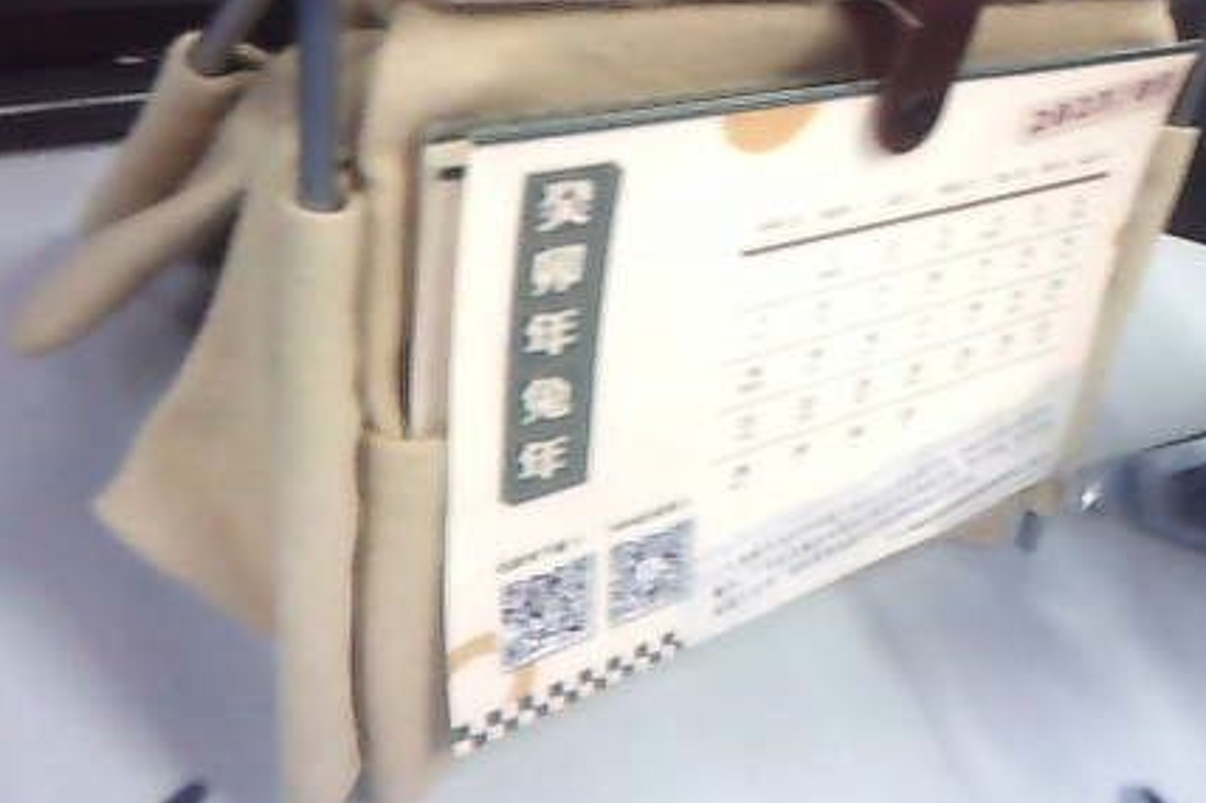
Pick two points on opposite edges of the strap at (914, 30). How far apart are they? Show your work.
Physical size ~ 1.9 cm
Opposite edges: (854, 16), (966, 43)
Apparent size = sqrt((966 - 854)**2 + (43 - 16)**2) = 115 px
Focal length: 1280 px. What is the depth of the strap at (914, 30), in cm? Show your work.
Distance from the camera = focal length * physical size / apparent size = 1280 * 1.9 / 115 = 21.1 cm
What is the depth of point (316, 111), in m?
0.152
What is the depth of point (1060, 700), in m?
0.311
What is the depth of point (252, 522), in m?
0.197
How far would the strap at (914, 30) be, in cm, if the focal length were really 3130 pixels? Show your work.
Distance from the camera = focal length * physical size / apparent size = 3130 * 1.9 / 115 = 51.7 cm
